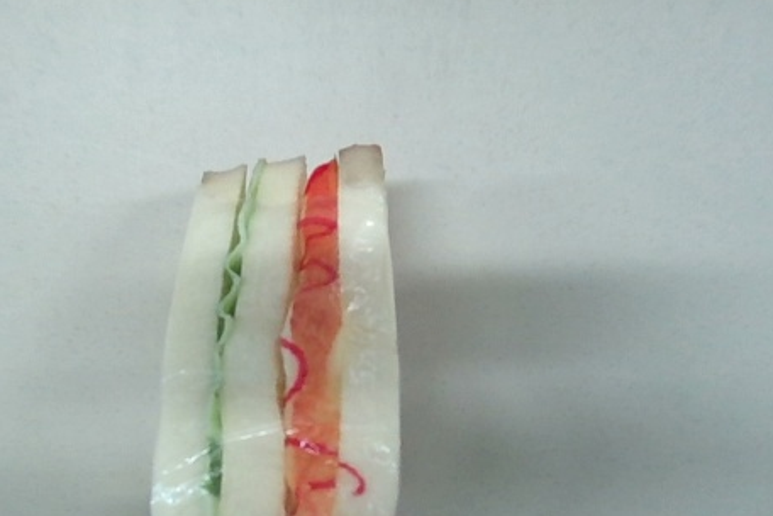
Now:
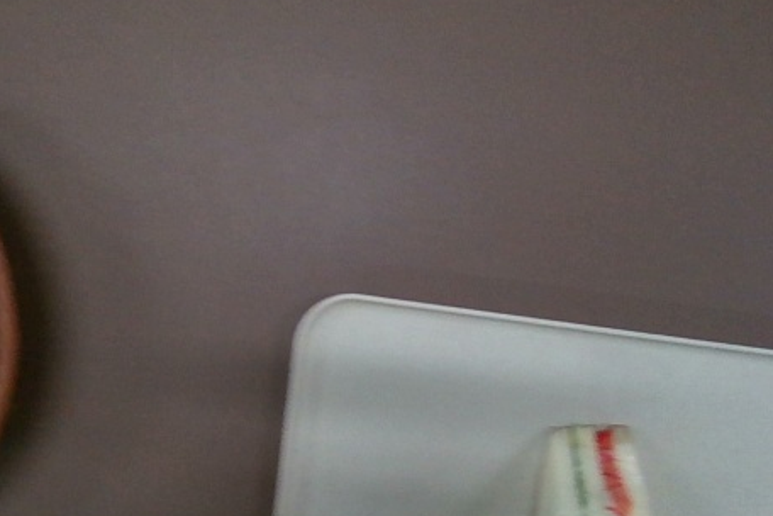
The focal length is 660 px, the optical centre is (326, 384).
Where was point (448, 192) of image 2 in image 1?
out of view
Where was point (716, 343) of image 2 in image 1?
out of view
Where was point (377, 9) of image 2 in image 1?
out of view
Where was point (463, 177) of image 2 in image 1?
out of view
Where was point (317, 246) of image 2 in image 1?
out of view
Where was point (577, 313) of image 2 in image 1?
out of view
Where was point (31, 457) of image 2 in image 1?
out of view
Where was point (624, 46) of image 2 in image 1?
out of view
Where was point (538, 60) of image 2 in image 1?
out of view
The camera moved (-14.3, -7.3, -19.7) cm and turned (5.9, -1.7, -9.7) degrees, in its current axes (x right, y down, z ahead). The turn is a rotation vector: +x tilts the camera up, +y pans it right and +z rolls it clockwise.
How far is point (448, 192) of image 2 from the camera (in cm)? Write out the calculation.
Same point in image 1: out of view, so can't triangulate
Estimated depth ≈ 38.5 cm
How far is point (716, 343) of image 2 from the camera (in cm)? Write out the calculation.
Same point in image 1: out of view, so can't triangulate
Estimated depth ≈ 39.1 cm
